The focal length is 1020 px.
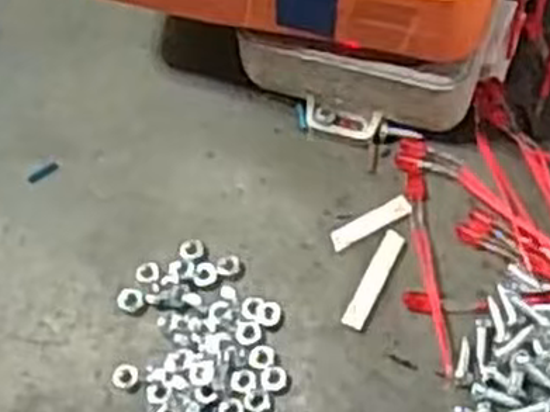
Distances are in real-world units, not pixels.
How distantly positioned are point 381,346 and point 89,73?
143 millimetres

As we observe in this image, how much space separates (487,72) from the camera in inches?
13.04

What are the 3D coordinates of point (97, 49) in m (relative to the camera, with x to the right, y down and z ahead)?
(-0.062, -0.055, 0.360)

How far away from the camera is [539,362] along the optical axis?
27.6 cm

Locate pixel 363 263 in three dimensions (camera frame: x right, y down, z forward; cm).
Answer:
(2.7, 1.7, 30.5)

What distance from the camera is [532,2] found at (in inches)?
13.73

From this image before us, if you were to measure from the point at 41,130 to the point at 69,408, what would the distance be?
0.10 m

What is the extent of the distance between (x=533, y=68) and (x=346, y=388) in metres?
0.13

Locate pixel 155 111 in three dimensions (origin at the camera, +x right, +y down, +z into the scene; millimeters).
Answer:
(-40, -32, 343)

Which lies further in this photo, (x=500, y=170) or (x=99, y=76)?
(x=99, y=76)

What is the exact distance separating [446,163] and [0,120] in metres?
0.15

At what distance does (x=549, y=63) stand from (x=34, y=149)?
17.3 cm

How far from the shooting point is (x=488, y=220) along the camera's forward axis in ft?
1.00

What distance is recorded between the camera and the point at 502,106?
32.5cm

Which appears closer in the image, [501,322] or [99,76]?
[501,322]

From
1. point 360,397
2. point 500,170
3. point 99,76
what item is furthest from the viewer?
point 99,76

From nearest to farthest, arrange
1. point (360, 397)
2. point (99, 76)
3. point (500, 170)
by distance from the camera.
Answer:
point (360, 397) < point (500, 170) < point (99, 76)

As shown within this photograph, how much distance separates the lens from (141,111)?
0.34 meters

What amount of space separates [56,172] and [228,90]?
0.06m

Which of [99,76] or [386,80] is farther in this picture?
[99,76]

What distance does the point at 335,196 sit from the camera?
0.32 m

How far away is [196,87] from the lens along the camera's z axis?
13.64 inches

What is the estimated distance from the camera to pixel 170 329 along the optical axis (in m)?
0.30
